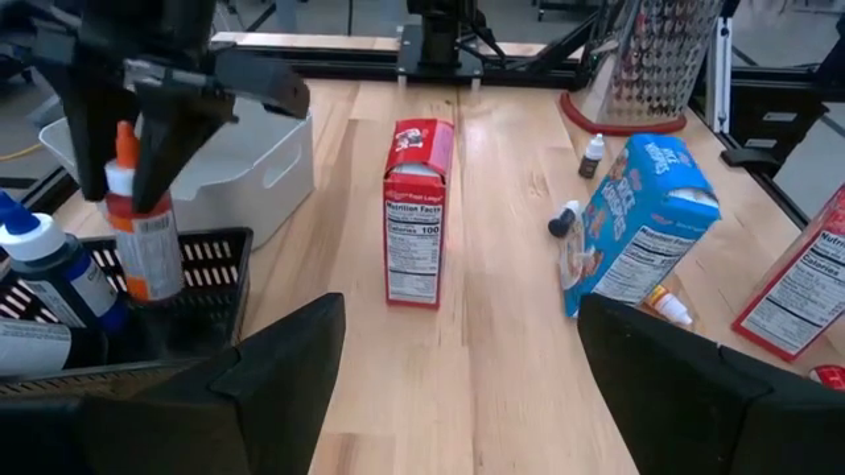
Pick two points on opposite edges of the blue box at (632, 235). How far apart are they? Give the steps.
True size ≈ 7.5 cm
Opposite edges: (591, 197), (670, 272)
Size in the image = √((670 − 591)² + (272 − 197)²) = 109 px
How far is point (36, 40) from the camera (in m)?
0.22
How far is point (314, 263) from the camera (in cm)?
36.4
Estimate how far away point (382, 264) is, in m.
0.36
